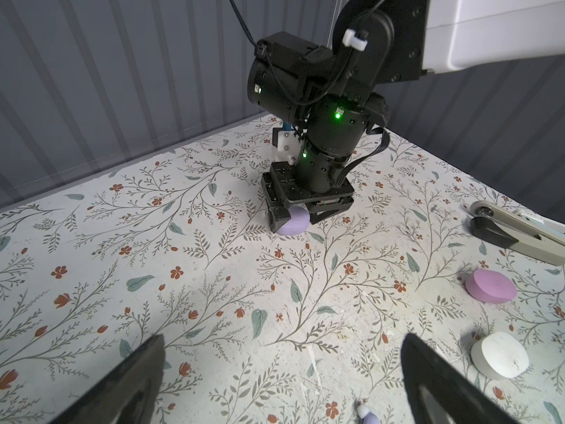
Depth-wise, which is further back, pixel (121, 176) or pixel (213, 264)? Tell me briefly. Looks like pixel (121, 176).
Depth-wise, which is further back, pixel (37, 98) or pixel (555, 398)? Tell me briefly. Looks like pixel (37, 98).
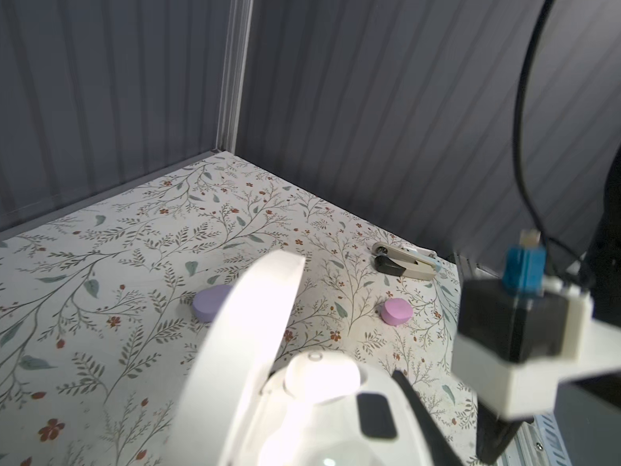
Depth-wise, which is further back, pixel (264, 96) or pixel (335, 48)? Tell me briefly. Looks like pixel (264, 96).
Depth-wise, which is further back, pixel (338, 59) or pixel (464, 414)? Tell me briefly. Looks like pixel (338, 59).
